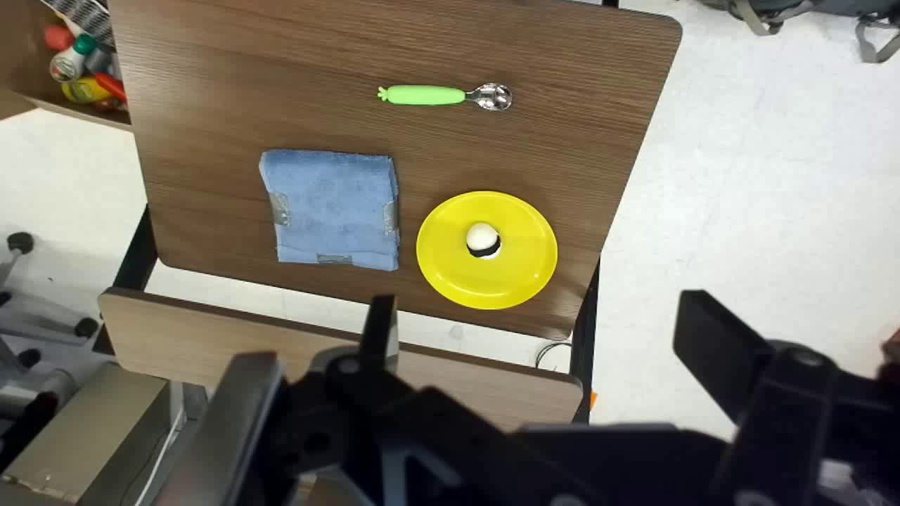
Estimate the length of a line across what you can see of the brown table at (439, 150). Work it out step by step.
Physical size ≈ 61.2 cm
Edge pixels: (131, 102), (627, 180)
Apparent size = √((627 − 131)² + (180 − 102)²) = 502 px
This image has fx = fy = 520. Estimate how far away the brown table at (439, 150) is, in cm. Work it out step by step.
Depth = focal length × physical size ÷ apparent size = 520 × 61.2 ÷ 502 = 63.4 cm
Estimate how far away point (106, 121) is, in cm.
118.1
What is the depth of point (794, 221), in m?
1.365
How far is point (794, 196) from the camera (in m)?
1.327
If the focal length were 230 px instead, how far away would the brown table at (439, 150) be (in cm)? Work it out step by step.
Depth = focal length × physical size ÷ apparent size = 230 × 61.2 ÷ 502 = 28.0 cm
